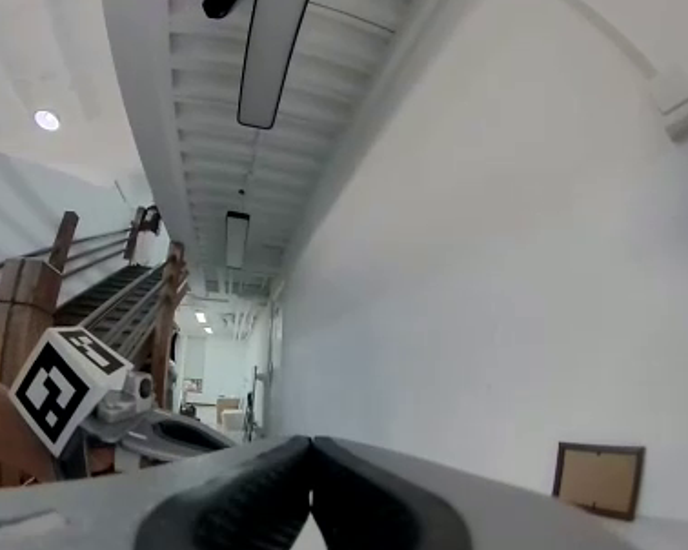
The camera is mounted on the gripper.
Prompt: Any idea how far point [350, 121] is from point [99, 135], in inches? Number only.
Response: 122.2

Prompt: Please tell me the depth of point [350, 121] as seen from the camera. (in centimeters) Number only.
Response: 193.7

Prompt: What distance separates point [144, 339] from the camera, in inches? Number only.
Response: 91.6

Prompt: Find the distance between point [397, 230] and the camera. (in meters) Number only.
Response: 1.132

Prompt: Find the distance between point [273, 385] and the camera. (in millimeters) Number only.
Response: 3446

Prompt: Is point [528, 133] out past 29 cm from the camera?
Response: Yep

